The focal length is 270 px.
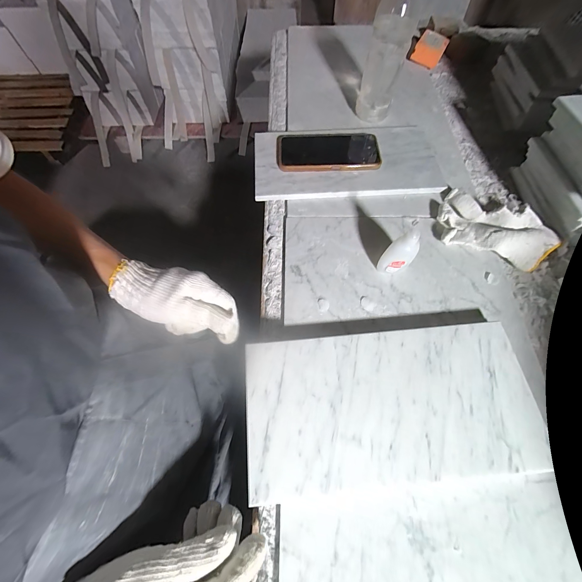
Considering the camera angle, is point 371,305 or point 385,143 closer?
point 371,305

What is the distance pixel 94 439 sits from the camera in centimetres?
23.0

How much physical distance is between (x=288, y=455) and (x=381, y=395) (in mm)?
114

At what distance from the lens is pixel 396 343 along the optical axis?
12.39 inches

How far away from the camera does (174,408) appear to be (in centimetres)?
31.1

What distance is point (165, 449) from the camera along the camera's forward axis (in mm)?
287

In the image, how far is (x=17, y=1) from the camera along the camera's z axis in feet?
5.44

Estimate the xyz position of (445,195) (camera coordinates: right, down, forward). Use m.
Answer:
(0.249, -0.154, 0.438)

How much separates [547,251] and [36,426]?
57.0cm

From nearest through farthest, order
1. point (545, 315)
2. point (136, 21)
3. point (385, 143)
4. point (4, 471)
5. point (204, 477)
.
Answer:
point (4, 471) → point (204, 477) → point (545, 315) → point (385, 143) → point (136, 21)

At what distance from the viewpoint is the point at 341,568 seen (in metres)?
0.25

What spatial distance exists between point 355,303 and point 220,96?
1528 mm

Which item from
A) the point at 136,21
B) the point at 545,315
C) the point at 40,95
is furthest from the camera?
the point at 40,95

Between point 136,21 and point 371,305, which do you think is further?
point 136,21

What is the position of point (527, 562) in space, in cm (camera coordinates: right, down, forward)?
(21.7, 24.9, 24.9)

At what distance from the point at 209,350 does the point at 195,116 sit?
4.867ft

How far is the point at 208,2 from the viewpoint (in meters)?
1.18

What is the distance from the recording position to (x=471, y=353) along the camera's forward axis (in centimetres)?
30.9

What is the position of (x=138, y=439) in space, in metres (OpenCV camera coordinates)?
(-0.147, 0.143, 0.261)

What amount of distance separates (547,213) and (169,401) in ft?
1.93

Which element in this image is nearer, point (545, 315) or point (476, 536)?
point (476, 536)

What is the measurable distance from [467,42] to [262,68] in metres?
1.14

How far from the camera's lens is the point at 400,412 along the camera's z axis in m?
0.28
